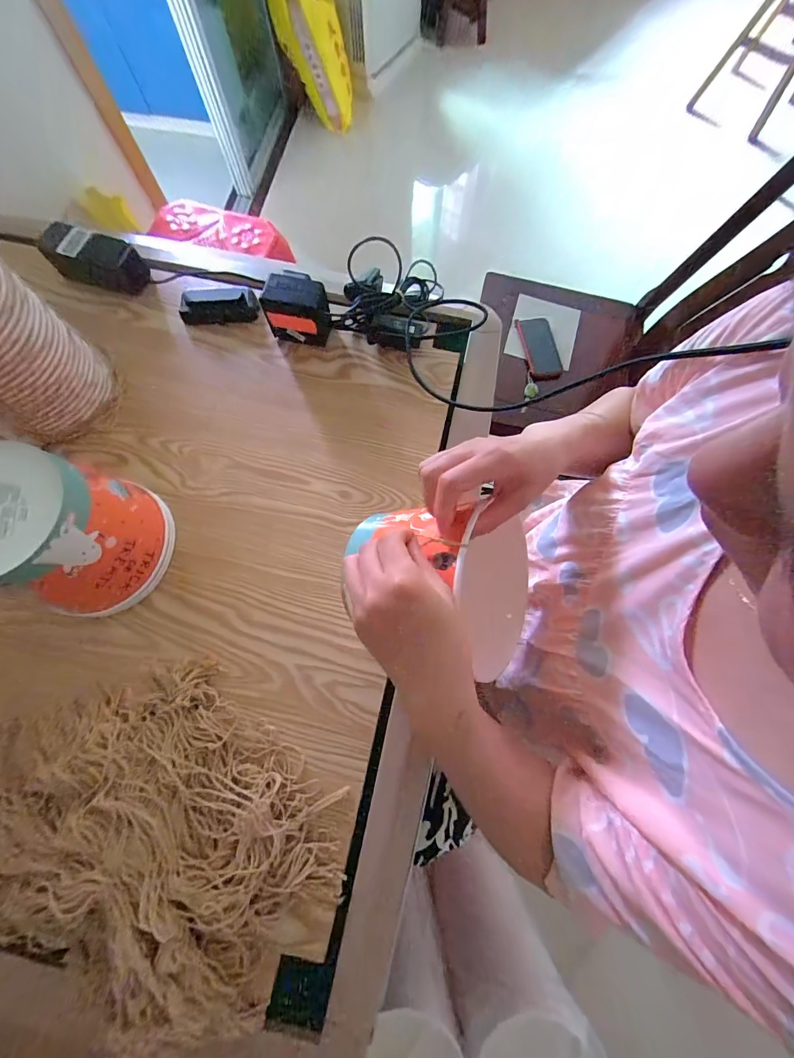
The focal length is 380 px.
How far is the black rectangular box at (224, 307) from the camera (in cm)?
56.6
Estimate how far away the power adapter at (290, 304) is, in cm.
53.0
